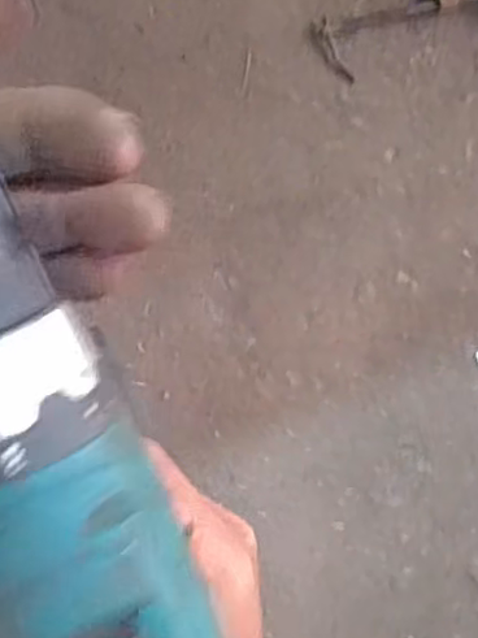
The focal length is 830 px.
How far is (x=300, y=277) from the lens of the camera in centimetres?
107.4

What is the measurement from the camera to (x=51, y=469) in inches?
6.15

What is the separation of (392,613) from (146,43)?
81.6 cm

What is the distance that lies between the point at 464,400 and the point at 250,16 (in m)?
0.566

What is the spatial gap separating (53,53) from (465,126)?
520 mm

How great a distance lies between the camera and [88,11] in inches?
39.05

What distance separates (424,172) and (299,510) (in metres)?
0.464

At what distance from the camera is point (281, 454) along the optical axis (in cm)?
109.4

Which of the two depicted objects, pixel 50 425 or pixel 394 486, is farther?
pixel 394 486

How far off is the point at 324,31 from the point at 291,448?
0.527 metres

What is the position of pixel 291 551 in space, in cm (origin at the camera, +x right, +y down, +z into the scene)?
(6.9, 31.1, 110.7)

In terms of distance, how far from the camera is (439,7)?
1.061 metres

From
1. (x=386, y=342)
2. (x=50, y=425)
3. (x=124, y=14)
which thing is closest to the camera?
(x=50, y=425)

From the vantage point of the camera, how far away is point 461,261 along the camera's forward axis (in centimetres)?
110.2

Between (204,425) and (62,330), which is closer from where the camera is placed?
(62,330)

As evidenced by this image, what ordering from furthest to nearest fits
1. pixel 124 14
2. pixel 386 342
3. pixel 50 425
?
pixel 386 342 → pixel 124 14 → pixel 50 425

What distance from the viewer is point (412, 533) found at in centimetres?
114.6

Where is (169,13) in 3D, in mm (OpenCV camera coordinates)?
(-85, -365, 1002)

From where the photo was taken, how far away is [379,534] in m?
1.134

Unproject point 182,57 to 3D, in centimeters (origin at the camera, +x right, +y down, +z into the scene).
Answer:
(-6.9, -31.2, 100.3)

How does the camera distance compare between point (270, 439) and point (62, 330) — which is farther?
point (270, 439)

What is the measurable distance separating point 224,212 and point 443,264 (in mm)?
292

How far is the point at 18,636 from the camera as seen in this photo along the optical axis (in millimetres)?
157
